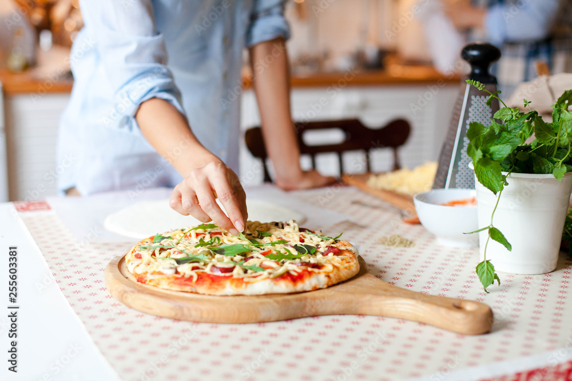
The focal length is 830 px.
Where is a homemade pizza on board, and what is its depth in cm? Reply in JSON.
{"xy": [242, 259], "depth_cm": 91.7}
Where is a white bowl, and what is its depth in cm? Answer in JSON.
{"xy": [448, 216], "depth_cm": 103.5}
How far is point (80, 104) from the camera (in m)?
1.440
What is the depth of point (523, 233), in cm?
93.6
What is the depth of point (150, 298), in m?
0.861
